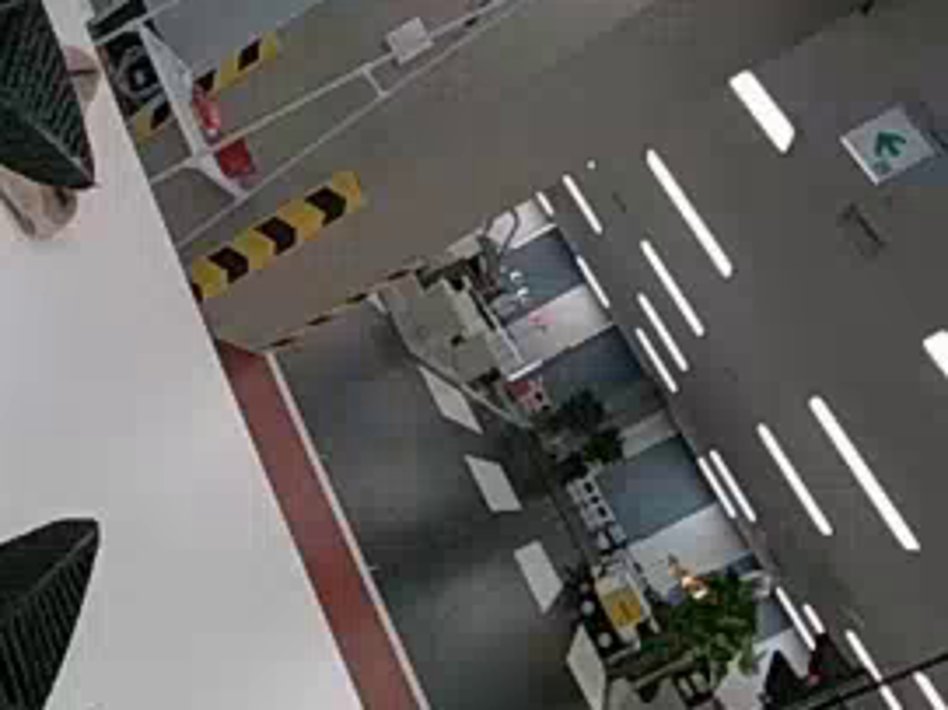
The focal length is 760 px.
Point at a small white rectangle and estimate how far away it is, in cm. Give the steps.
Pixel: (886, 145)
Endpoints: (876, 116), (903, 169)
Size in the image = sqrt((903 - 876)^2 + (169 - 116)^2) = 59 px
Real size ≈ 22.3 cm
Depth = focal length * real size / size in the image = 760 * 22.3 / 59 = 287.3 cm
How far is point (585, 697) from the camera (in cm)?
607.4
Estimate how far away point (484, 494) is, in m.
6.71
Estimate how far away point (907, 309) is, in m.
3.70
